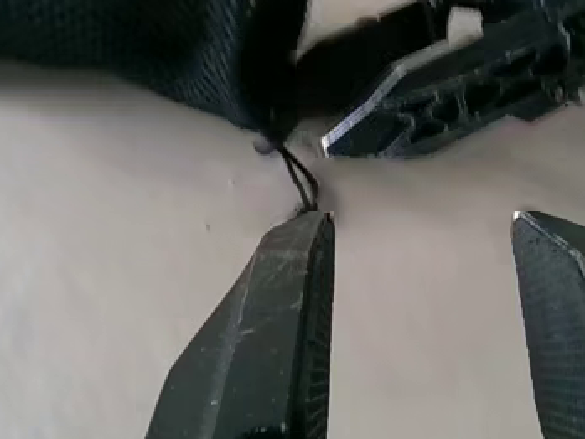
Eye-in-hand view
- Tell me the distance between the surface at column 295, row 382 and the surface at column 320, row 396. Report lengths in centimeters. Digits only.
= 0.9
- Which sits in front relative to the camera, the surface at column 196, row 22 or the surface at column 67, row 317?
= surface at column 67, row 317
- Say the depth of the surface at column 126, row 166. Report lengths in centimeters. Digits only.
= 19.6
